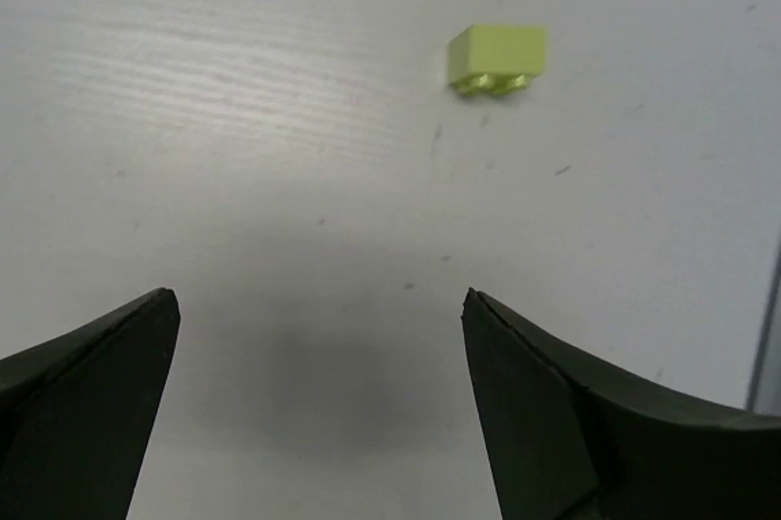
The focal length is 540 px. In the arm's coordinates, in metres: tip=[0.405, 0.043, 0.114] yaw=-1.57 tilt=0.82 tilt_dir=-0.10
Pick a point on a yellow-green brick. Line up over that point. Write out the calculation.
Yellow-green brick: pixel (493, 58)
Spot straight below the gripper: (306, 264)
Offset right in the picture ≈ 0.073 m
Offset up in the picture ≈ 0.086 m
Picture right, in the arm's axes = (cos(yaw), sin(yaw)) = (cos(-1.57), sin(-1.57)) = (0.001, -1.000)
Picture up, in the arm's axes = (-sin(yaw), cos(yaw)) = (1.000, 0.001)
Move = offset right × picture right + offset up × picture up = 0.073 × (0.001, -1.000) + 0.086 × (1.000, 0.001) = (0.086, -0.073) m
Goal = tip + move = (0.405, 0.043) + (0.086, -0.073) = (0.491, -0.030) m
Distance to move = √(0.086² + (-0.073)²) = 0.113 m
Lined up already (within 0.02 m)? 0.113 ≥ 0.02, so no
